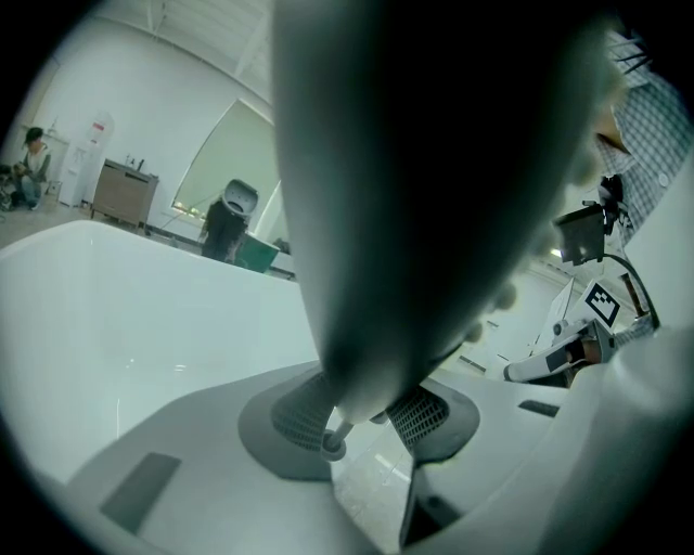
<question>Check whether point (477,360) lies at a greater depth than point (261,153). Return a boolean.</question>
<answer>true</answer>
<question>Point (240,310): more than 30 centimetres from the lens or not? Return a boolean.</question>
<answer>true</answer>
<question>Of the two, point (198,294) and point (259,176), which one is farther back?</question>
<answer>point (259,176)</answer>
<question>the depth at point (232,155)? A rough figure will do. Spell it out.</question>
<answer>two hundred six centimetres</answer>
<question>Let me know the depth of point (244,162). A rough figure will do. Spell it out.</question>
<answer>two hundred twenty-five centimetres</answer>
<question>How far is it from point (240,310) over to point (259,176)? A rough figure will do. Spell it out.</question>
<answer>three hundred nine centimetres</answer>
